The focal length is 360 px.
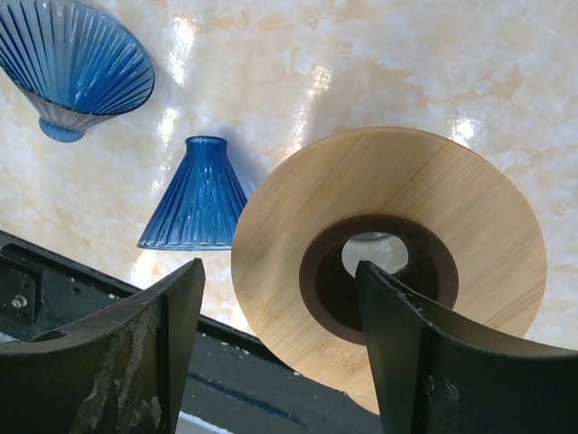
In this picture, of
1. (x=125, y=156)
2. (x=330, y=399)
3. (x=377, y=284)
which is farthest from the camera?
(x=330, y=399)

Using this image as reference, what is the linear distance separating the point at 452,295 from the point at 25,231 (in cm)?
39.2

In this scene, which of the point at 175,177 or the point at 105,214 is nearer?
the point at 175,177

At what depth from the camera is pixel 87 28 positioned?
0.833 feet

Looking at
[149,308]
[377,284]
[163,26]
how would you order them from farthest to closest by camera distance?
[163,26] > [377,284] > [149,308]

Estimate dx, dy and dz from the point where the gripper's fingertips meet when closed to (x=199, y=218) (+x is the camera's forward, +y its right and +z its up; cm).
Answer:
(10.4, -6.0, 2.1)

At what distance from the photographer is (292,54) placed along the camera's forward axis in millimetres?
246

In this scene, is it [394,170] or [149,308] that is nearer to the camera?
[149,308]

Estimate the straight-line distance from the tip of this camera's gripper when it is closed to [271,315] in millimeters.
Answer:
23

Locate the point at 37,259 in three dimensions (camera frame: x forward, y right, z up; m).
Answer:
(0.361, -0.259, -0.040)

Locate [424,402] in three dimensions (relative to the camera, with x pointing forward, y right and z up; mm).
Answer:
(78, 30, -41)

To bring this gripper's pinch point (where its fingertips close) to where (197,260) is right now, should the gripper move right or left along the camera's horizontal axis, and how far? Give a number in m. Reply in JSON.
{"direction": "left", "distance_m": 0.032}

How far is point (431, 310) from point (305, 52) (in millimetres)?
208

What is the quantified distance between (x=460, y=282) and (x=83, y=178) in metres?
0.315

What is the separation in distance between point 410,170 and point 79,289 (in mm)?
367

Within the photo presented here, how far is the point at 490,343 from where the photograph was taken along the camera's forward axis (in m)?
0.068

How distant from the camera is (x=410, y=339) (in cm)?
8.7

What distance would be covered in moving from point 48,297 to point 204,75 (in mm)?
295

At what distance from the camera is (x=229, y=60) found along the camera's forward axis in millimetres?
255

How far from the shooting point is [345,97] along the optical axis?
250mm

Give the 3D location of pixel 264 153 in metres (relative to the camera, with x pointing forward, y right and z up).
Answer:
(0.276, -0.019, 0.052)

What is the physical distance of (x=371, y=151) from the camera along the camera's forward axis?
12.1cm

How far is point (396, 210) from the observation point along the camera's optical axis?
127 mm

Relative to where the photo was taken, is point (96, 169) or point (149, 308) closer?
point (149, 308)

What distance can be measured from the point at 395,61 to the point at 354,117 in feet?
0.146

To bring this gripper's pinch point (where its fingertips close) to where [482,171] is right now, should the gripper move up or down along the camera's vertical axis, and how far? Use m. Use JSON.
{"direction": "up", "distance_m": 0.036}

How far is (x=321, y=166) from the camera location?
127mm
